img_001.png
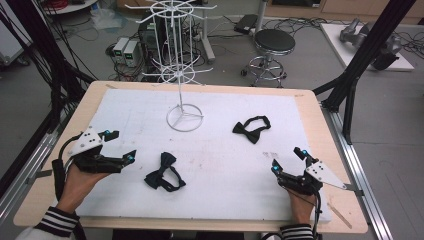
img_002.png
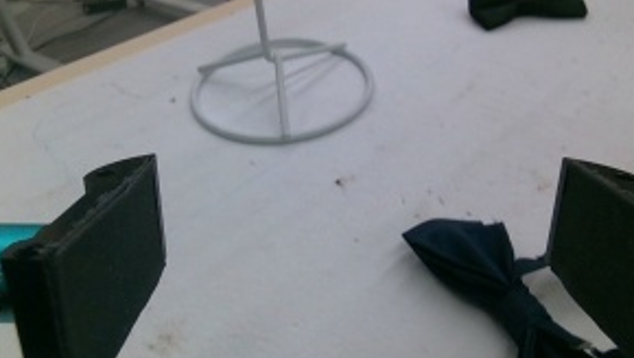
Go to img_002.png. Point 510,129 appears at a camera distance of 31.0 cm.
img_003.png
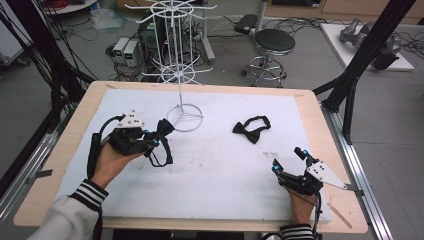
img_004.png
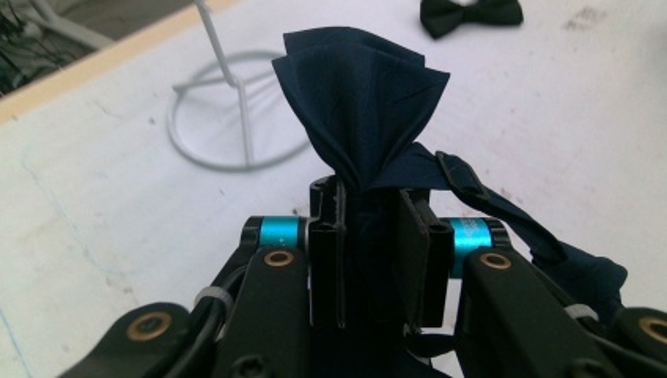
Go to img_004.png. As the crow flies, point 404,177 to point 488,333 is 4.5 cm.
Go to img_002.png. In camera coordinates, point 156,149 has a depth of 31.5 cm.
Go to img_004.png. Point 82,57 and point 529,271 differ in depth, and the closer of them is point 529,271.
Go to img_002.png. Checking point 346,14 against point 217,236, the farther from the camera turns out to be point 346,14.
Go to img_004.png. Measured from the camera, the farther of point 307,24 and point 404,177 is point 307,24.
